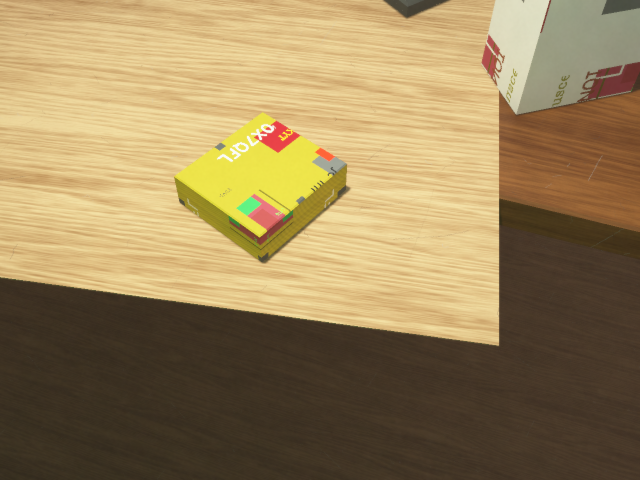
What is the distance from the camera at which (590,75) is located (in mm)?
516

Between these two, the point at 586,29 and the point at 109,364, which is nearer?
the point at 586,29

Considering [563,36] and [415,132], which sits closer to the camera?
[563,36]

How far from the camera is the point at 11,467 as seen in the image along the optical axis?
1.030 metres

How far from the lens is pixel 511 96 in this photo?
52.6cm

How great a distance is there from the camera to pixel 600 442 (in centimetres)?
106.2

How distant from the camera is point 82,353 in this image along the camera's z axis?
1147 millimetres

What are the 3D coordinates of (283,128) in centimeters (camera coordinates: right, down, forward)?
(-2.4, -7.4, 47.7)

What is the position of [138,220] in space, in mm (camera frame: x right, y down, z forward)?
(-116, -12, 460)

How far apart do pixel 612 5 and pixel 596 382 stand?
31.16 inches

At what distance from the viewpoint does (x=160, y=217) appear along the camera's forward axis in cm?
46.1

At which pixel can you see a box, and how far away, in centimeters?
(261,185), 44.4 centimeters

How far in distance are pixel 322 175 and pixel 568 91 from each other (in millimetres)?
204

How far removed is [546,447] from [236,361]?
48.6 cm

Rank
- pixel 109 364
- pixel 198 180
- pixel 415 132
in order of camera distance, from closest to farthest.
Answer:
pixel 198 180 → pixel 415 132 → pixel 109 364

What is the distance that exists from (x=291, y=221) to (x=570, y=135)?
219 millimetres

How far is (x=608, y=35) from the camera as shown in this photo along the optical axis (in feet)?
1.608

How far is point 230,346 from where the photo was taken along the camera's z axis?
3.798ft
